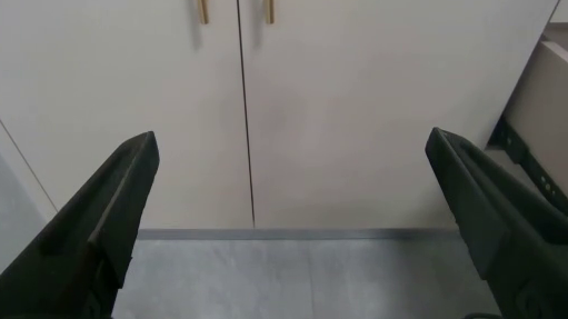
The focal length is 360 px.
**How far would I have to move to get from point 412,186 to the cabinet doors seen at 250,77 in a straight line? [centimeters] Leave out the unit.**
39

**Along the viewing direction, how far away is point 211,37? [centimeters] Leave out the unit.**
50

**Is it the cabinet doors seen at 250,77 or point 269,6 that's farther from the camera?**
cabinet doors seen at 250,77

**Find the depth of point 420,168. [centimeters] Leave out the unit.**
68

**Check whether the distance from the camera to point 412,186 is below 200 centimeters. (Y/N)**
Y.

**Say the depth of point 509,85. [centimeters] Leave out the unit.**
57

